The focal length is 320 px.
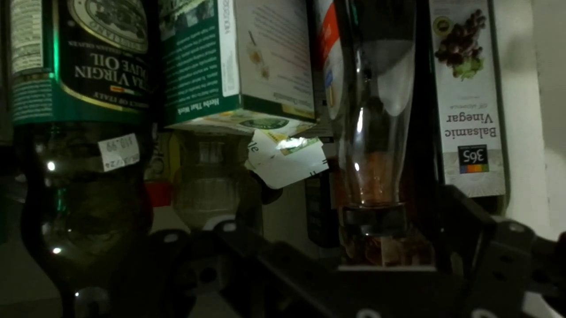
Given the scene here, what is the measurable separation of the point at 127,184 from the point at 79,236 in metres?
0.034

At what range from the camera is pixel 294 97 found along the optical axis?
0.675ft

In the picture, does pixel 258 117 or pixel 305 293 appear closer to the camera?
pixel 305 293

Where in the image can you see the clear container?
(376, 176)

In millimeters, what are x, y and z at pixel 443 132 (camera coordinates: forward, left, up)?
(223, -109, 19)

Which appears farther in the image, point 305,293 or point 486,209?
point 486,209

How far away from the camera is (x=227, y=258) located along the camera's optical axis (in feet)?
0.361

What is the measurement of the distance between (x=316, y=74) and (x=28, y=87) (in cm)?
17.1

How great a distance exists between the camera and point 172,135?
30.3 centimetres

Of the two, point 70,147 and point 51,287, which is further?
point 51,287

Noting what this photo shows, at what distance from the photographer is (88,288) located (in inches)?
6.71

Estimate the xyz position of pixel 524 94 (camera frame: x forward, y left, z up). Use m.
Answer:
(0.213, -0.156, 0.043)

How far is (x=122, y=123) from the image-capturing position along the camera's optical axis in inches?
6.77

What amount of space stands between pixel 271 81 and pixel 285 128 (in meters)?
0.043

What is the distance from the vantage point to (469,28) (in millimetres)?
226

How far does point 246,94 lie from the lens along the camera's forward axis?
0.552ft

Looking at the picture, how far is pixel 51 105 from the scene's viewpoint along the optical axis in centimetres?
15.6

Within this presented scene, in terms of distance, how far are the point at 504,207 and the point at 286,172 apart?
0.514 ft
